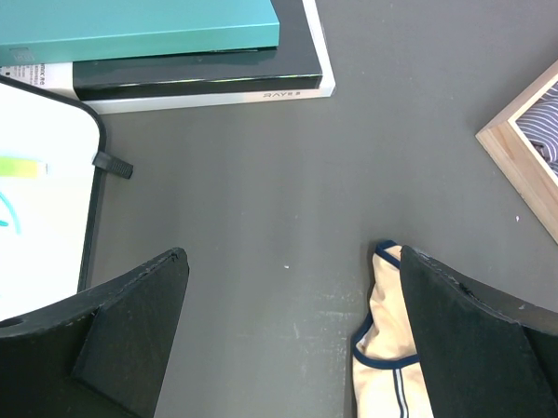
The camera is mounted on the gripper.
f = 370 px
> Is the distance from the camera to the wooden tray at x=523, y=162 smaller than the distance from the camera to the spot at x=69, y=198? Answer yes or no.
no
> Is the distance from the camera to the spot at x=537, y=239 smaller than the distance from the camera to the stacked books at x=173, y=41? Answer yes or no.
no
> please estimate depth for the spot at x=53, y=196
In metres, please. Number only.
0.281
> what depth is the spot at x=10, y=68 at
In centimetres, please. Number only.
29.4
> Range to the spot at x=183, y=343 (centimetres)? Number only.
32.3
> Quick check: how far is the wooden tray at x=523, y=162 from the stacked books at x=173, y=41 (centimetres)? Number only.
37.2
